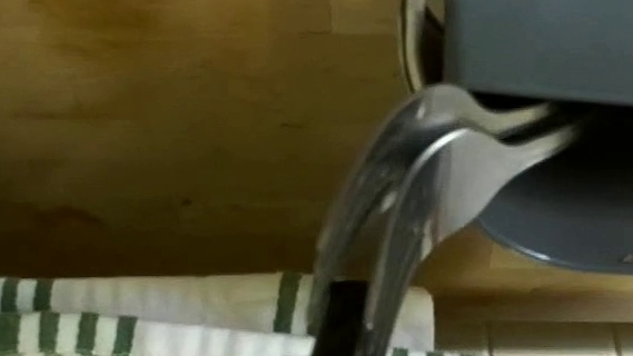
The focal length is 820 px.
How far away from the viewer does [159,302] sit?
0.292m

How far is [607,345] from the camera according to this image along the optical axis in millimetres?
457

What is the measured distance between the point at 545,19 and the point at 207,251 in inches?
10.69

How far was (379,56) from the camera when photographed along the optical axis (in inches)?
13.83

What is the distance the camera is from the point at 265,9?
34.2 centimetres

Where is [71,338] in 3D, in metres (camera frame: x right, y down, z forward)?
(-0.077, 0.052, 0.272)

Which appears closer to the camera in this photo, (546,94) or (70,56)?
(546,94)

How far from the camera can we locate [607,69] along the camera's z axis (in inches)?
7.09

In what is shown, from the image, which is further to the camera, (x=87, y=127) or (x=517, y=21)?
(x=87, y=127)

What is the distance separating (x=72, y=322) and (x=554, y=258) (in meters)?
0.156

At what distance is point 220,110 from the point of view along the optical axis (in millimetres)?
377

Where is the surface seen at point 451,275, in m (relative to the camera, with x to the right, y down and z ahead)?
(0.074, 0.053, 0.439)

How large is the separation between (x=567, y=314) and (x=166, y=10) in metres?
0.269

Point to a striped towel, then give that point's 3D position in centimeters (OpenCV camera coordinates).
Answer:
(161, 352), at (-4.9, 5.7, 27.2)

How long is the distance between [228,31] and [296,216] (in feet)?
0.346

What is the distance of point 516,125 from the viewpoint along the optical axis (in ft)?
0.596

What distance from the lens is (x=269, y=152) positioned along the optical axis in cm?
39.1

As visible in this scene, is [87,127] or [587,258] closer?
[587,258]
